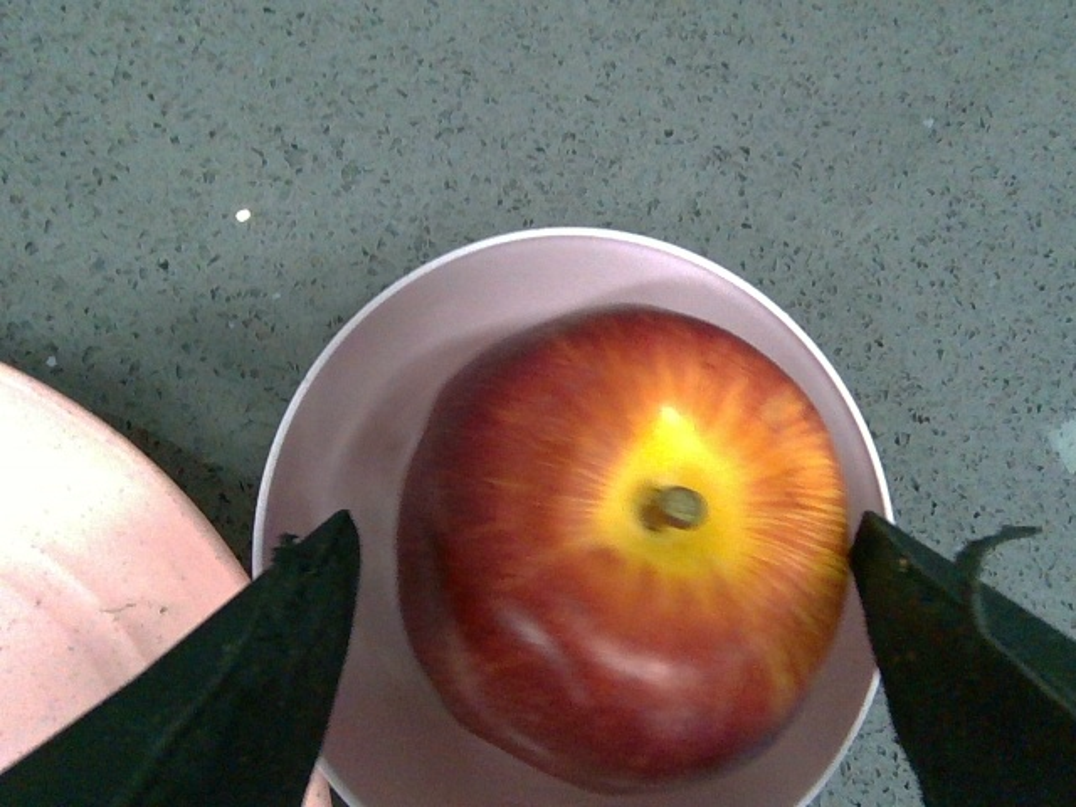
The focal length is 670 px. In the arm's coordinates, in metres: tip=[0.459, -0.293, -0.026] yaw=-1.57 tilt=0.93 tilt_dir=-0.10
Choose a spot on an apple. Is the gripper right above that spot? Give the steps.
Apple: at (631, 538)
Where the gripper would land: (604, 535)
Error right in the image ≈ 0.001 m
Error up in the image ≈ -0.003 m
Image right, in the arm's axes = (cos(yaw), sin(yaw)) = (cos(-1.57), sin(-1.57)) = (0.001, -1.000)
Image up, in the arm's axes = (-sin(yaw), cos(yaw)) = (1.000, 0.001)
Move = error right * image right + error up * image up = 0.001 * (0.001, -1.000) + (-0.003) * (1.000, 0.001) = (-0.003, -0.001) m
Goal = tip + move = (0.459, -0.293) + (-0.003, -0.001) = (0.456, -0.294) m
Distance to move = sqrt((-0.003)^2 + (-0.001)^2) = 0.003 m
Lined up (within 0.02 m)? 0.003 < 0.02, so yes
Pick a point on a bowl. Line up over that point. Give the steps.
Bowl: at (372, 437)
Where the gripper would land: (604, 535)
Error right in the image ≈ -0.039 m
Error up in the image ≈ 0.023 m
Image right, in the arm's axes = (cos(yaw), sin(yaw)) = (cos(-1.57), sin(-1.57)) = (0.001, -1.000)
Image up, in the arm's axes = (-sin(yaw), cos(yaw)) = (1.000, 0.001)
Move = error right * image right + error up * image up = -0.039 * (0.001, -1.000) + 0.023 * (1.000, 0.001) = (0.023, 0.039) m
Goal = tip + move = (0.459, -0.293) + (0.023, 0.039) = (0.482, -0.254) m
Distance to move = sqrt(0.023^2 + 0.039^2) = 0.045 m
Already lined up (within 0.02 m)? 0.045 >= 0.02, so no
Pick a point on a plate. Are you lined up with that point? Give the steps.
Plate: at (84, 589)
Where the gripper would land: (604, 535)
Error right in the image ≈ -0.093 m
Error up in the image ≈ -0.006 m
Image right, in the arm's axes = (cos(yaw), sin(yaw)) = (cos(-1.57), sin(-1.57)) = (0.001, -1.000)
Image up, in the arm's axes = (-sin(yaw), cos(yaw)) = (1.000, 0.001)
Move = error right * image right + error up * image up = -0.093 * (0.001, -1.000) + (-0.006) * (1.000, 0.001) = (-0.006, 0.093) m
Goal = tip + move = (0.459, -0.293) + (-0.006, 0.093) = (0.453, -0.200) m
Distance to move = sqrt((-0.006)^2 + 0.093^2) = 0.093 m
Lined up (within 0.02 m)? 0.093 >= 0.02, so no
